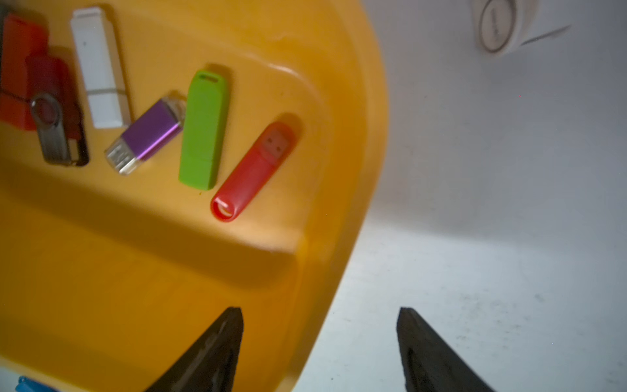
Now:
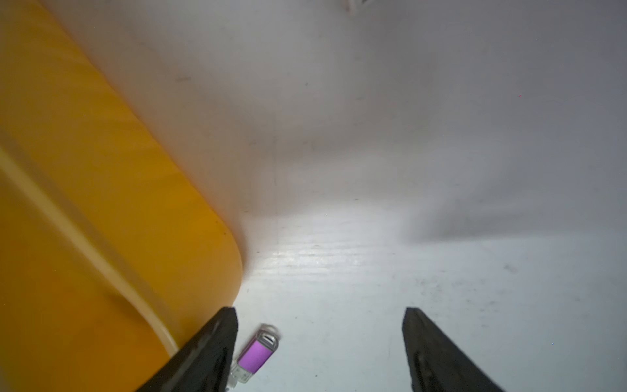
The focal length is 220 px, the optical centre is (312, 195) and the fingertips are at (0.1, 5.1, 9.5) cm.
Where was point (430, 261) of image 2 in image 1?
[478, 280]
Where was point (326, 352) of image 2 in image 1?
[351, 355]
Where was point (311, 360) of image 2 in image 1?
[332, 361]
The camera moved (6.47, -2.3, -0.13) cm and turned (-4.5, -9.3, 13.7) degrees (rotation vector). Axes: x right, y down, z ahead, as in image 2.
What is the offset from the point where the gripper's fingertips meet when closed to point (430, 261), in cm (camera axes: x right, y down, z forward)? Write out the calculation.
Same point in image 1: (478, 280)
Lens distortion: small
With the camera's turn undone = (478, 280) rotated by (4.5, 9.3, -13.7) degrees = (554, 221)
Disparity in x = 554 − 430 = 124 px
Pixels from centre = 554 − 312 = 242 px
Depth = (focal length × move right − pixels from centre × move ahead) ÷ disparity = (220 × 6.47 − 242 × (-0.13)) ÷ 124 = (1423.4 − (-31.46)) ÷ 124 = 1454.86 ÷ 124 = 11.7 cm
Right of the camera ≈ 6.3 cm
Down from the camera ≈ 3.3 cm
From the fingertips = (right, down, depth) − fingertips = (6.3, 3.3, 11.7) − (0.1, 5.1, 9.5) = (6.2, -1.8, 2.2) cm
Is that point where the fingertips would close? no
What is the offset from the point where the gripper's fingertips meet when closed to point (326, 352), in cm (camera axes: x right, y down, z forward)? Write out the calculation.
Same point in image 1: (351, 355)
Lens distortion: small
With the camera's turn undone = (351, 355) rotated by (4.5, 9.3, -13.7) degrees = (422, 320)
Disparity in x = 422 − 326 = 96 px
Pixels from centre = 422 − 312 = 110 px
Depth = (focal length × move right − pixels from centre × move ahead) ÷ disparity = (220 × 6.47 − 110 × (-0.13)) ÷ 96 = (1423.4 − (-14.3)) ÷ 96 = 1437.7 ÷ 96 = 15.0 cm
Right of the camera ≈ 0.9 cm
Down from the camera ≈ 10.1 cm
From the fingertips = (right, down, depth) − fingertips = (0.9, 10.1, 15.0) − (0.1, 5.1, 9.5) = (0.8, 5.0, 5.5) cm
Is that point where the fingertips would close? no
